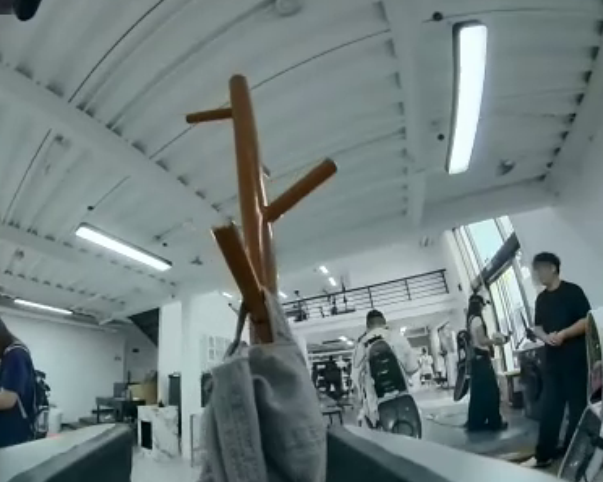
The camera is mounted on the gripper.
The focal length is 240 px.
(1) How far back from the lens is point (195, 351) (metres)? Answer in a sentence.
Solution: The depth is 3.31m.
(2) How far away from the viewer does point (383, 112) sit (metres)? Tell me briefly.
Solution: Around 1.89m.
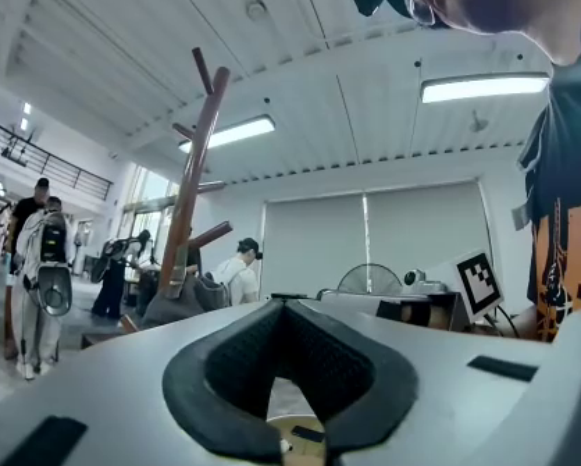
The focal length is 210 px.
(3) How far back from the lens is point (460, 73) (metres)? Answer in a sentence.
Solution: The depth is 1.23m.
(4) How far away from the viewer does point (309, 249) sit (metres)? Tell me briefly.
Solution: Around 3.36m.
